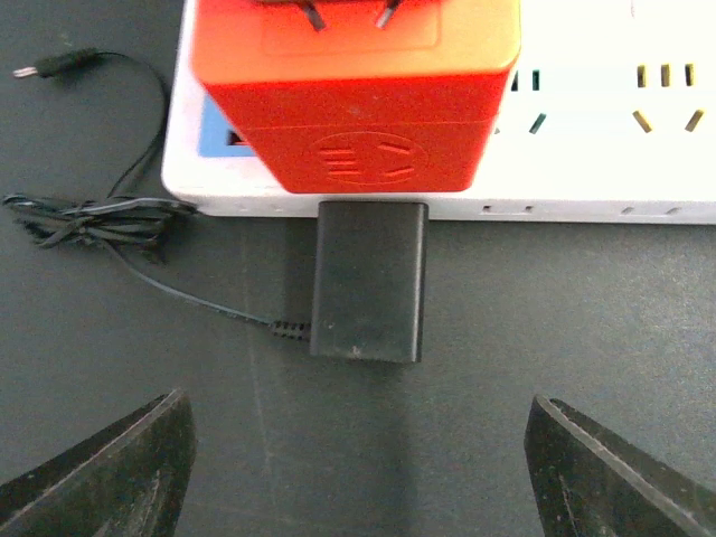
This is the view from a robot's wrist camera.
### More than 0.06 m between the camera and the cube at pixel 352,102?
Yes

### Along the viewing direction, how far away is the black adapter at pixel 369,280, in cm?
Approx. 13.3 cm

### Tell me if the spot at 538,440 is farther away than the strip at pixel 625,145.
No

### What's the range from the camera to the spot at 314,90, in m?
Approx. 0.076 m

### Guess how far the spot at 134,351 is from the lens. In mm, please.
Approx. 167 mm

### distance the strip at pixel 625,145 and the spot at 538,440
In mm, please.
Approx. 85 mm

